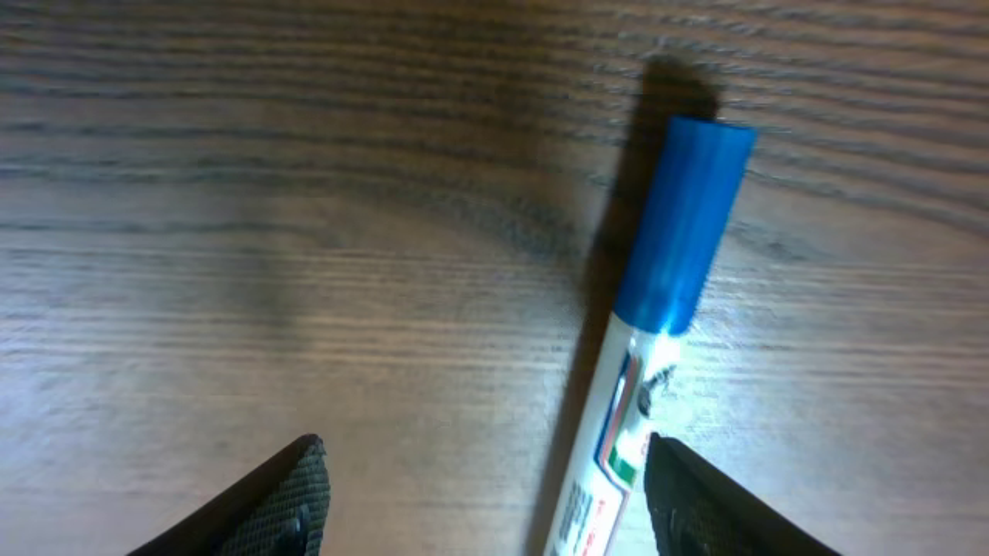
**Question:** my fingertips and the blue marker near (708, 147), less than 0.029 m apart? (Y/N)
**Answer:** N

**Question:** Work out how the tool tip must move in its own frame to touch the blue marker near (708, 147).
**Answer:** right 0.036 m; up 0.056 m; forward 0.012 m

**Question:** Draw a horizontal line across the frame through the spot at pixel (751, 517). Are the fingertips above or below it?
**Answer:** above

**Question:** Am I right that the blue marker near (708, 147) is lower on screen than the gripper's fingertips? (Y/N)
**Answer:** N

